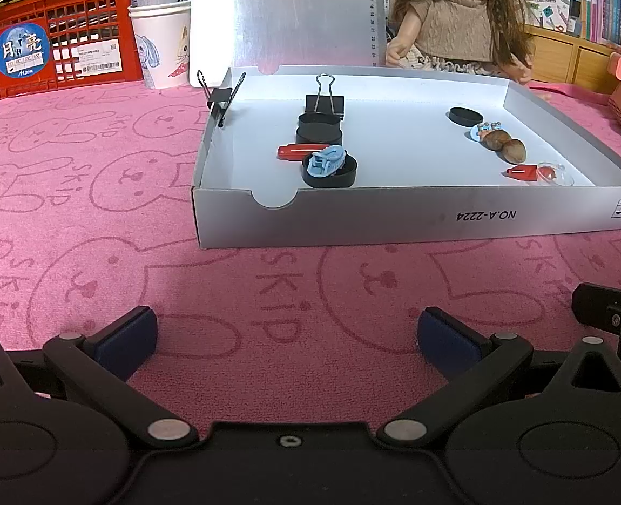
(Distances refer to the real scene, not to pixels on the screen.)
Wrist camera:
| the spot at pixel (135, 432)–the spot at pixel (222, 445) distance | 0.6 inches. |
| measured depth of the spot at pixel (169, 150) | 11.0 inches. |
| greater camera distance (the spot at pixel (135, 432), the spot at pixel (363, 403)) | The spot at pixel (363, 403). |
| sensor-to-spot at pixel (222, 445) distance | 2.3 inches. |
